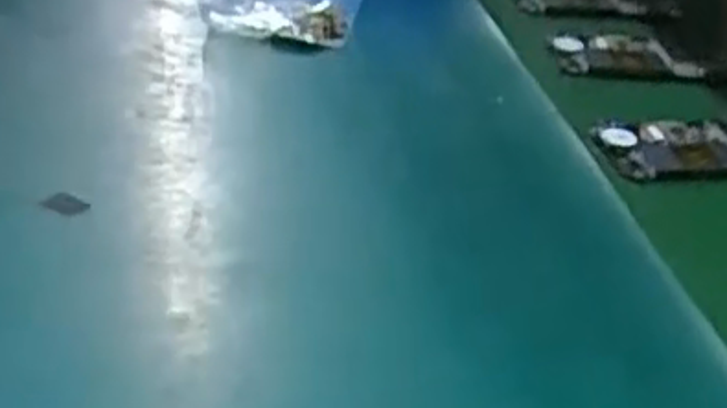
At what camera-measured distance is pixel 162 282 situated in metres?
0.473

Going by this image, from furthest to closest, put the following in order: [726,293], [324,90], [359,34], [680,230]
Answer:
[359,34], [324,90], [680,230], [726,293]

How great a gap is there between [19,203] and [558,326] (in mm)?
242

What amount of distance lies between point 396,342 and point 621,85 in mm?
319

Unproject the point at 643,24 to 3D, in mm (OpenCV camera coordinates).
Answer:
(195, -125, 789)

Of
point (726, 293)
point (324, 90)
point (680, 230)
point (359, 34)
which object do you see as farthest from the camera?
point (359, 34)

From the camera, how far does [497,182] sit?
0.579m

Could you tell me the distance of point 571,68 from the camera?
73.3cm

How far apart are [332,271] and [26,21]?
1.102 ft

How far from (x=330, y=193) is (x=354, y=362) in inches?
4.40

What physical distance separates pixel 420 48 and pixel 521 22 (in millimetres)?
110

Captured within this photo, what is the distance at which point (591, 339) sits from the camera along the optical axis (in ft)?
1.439

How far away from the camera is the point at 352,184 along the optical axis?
21.44 inches

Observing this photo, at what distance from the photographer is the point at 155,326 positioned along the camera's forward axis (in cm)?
44.1

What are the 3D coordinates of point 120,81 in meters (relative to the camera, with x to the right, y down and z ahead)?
(-0.132, -0.066, 0.642)

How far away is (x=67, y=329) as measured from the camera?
17.51 inches

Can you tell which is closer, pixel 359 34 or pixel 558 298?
pixel 558 298

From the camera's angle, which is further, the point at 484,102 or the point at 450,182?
the point at 484,102

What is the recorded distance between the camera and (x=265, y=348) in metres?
0.439

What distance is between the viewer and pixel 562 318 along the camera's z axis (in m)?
0.450

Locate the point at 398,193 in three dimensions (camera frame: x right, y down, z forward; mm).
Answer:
(17, -5, 554)

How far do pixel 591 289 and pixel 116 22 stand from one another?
1.277ft

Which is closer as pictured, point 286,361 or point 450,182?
point 286,361
